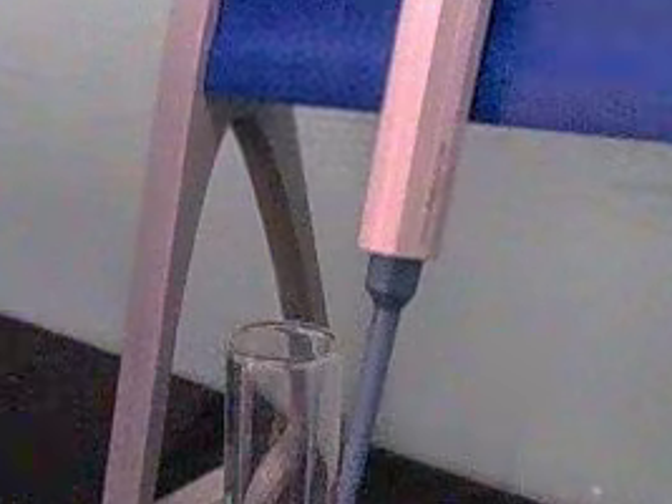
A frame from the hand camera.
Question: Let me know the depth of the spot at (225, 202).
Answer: 580 millimetres

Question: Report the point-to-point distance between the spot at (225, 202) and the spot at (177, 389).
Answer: 123 millimetres

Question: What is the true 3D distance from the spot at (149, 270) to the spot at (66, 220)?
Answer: 288 millimetres

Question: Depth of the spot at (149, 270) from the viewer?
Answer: 409 millimetres

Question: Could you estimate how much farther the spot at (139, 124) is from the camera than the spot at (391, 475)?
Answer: 99 millimetres

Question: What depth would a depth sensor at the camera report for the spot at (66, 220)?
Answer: 674 millimetres

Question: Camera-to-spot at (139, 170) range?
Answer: 618 millimetres

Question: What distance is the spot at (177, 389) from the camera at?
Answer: 610 millimetres

